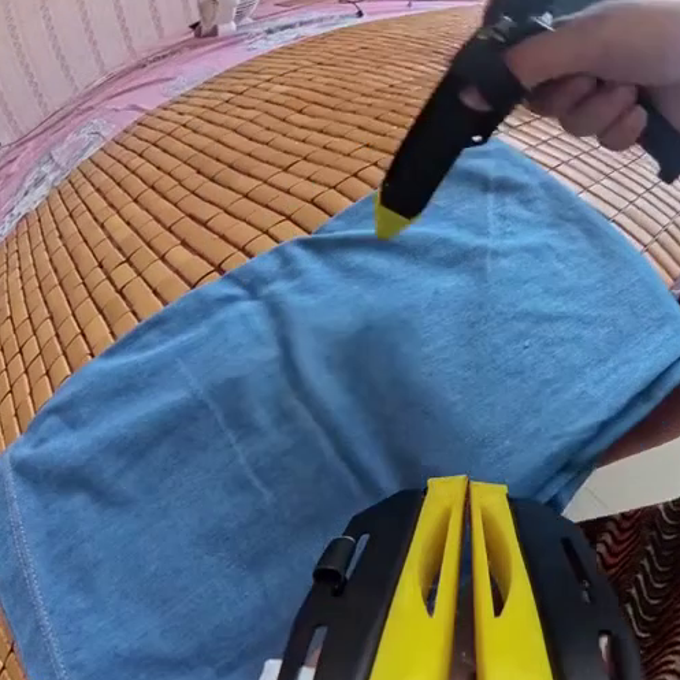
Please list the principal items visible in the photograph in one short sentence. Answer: A blue cloth, a brown tiled mat, a pink covering, a hand, and black and yellow gripper parts are visible.
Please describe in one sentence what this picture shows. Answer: A black and yellow gripper faces a piece of fabric spread over a mat of small brown tiles, while a hand holds another black tool with a yellow tip above it.
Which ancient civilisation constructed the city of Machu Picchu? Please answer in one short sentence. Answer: Machu Picchu was constructed by the Inca civilisation.
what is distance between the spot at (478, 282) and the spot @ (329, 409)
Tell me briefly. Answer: I get 124 millimetres.
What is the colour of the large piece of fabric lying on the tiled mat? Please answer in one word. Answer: Blue
